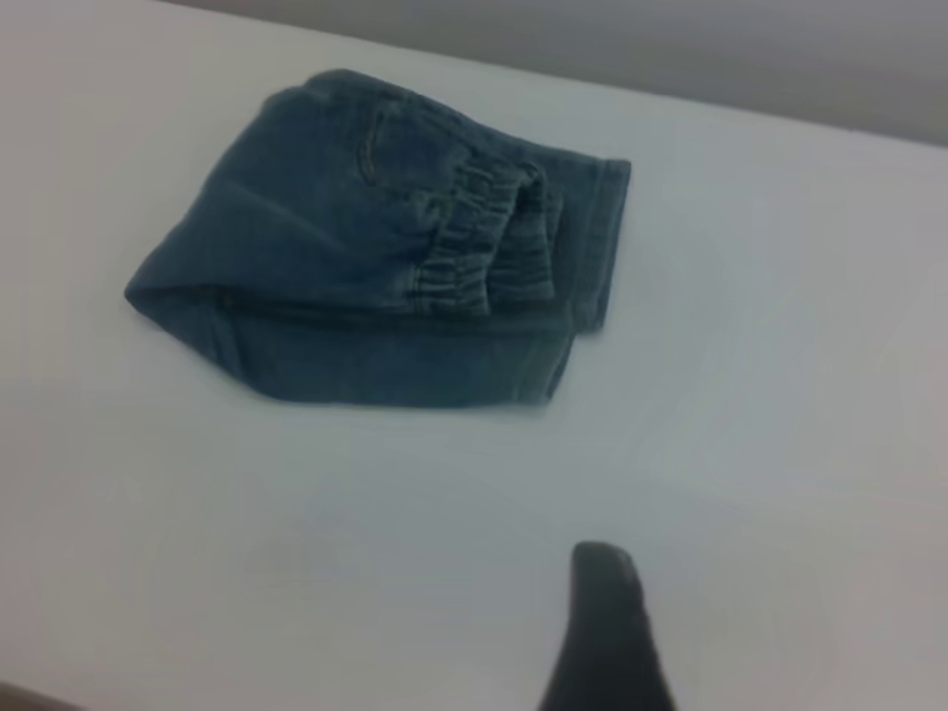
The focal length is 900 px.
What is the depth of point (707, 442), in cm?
53.0
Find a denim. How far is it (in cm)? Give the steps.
Pixel: (379, 251)
Edges: (198, 196), (599, 328)
Span in pixels = √((599 - 198)² + (328 - 196)²) = 422 px
True span ≈ 27.3 cm
Distance = focal length · true span / span in pixels = 900 · 27.3 / 422 = 58.2 cm
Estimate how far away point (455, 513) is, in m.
0.496
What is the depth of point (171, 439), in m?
0.521
